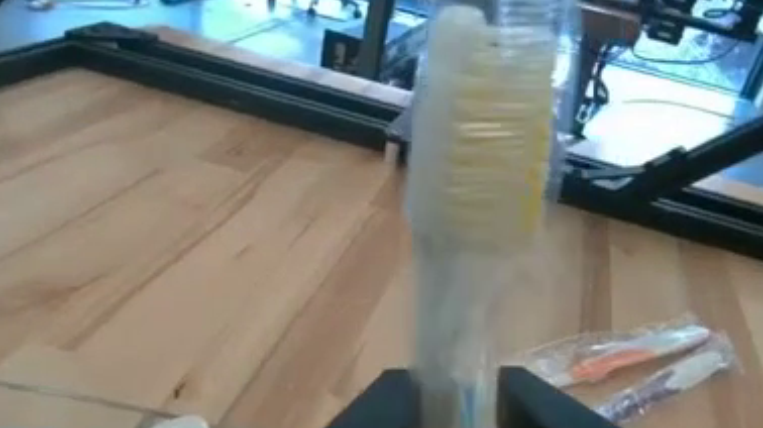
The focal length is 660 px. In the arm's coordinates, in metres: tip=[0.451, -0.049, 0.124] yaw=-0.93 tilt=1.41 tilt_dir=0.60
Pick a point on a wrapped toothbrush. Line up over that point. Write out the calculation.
Wrapped toothbrush: pixel (487, 132)
Where the gripper would land: (460, 392)
Offset right in the image ≈ -0.007 m, ignoring height (the point only appears right of the landing spot because of the viewpoint)
Offset up in the image ≈ 0.002 m
Image right, in the arm's axes = (cos(yaw), sin(yaw)) = (cos(-0.93), sin(-0.93)) = (0.598, -0.802)
Image up, in the arm's axes = (-sin(yaw), cos(yaw)) = (0.802, 0.598)
Move = offset right × image right + offset up × image up = -0.007 × (0.598, -0.802) + 0.002 × (0.802, 0.598) = (-0.003, 0.007) m
Target = tip + move = (0.451, -0.049) + (-0.003, 0.007) = (0.448, -0.042) m
Distance to move = √((-0.003)² + 0.007²) = 0.008 m
Lined up already (within 0.02 m)? 0.008 < 0.02, so yes
